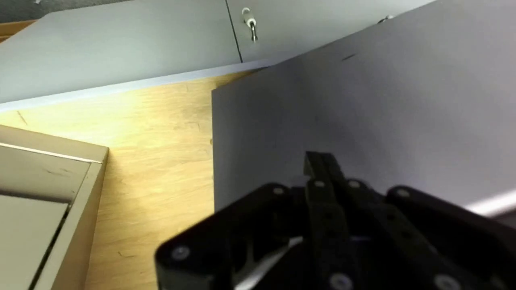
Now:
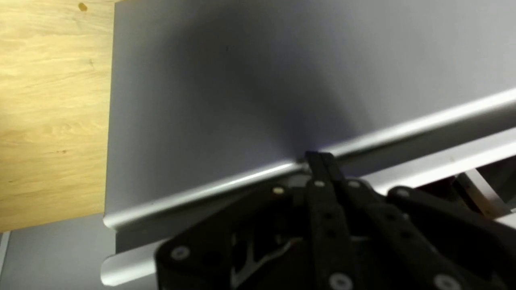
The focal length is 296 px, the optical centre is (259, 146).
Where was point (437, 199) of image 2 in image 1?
on the gripper
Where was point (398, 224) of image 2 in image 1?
on the gripper
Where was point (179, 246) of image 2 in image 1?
on the gripper
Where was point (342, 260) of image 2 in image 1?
on the gripper
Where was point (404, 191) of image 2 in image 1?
on the gripper
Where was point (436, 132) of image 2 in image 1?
out of view
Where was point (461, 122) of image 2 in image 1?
out of view
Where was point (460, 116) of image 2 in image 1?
out of view
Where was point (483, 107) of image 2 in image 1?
out of view
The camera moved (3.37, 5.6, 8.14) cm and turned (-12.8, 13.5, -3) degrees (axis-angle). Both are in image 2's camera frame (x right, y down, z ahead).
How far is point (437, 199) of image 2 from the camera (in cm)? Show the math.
In image 1: it moves with the camera, so can't triangulate
Estimated depth ≈ 11.7 cm
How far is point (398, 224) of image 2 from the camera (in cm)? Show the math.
In image 1: it moves with the camera, so can't triangulate
Estimated depth ≈ 9.6 cm
